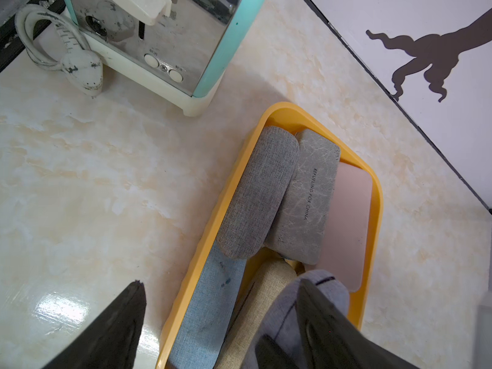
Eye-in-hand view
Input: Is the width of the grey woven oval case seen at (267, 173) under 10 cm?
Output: yes
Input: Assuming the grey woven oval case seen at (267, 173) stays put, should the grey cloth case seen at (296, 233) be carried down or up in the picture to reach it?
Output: up
